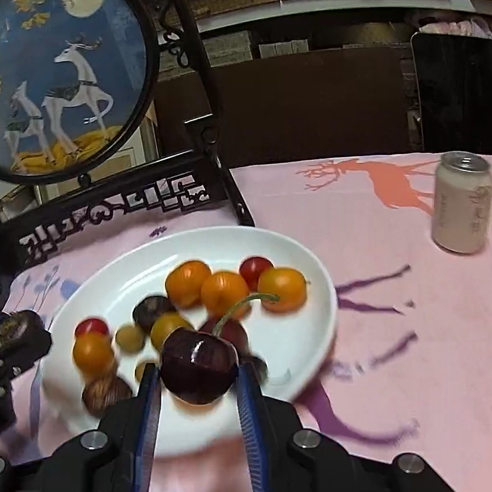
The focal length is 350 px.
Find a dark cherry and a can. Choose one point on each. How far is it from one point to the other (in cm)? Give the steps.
Dark cherry: at (198, 369), depth: about 11.2 cm
Can: at (462, 195), depth: about 24.2 cm
Gap across the image: about 26.0 cm
Depth gap = 24.2 - 11.2 = 13.0 cm
Distance = sqrt(gap across the image^2 + depth gap^2) = sqrt(26.0^2 + 13.0^2) = 29.1 cm
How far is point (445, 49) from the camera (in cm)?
58.9
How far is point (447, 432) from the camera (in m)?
0.168
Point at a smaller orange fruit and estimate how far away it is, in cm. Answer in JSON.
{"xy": [182, 285], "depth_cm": 30.4}
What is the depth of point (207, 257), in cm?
36.9
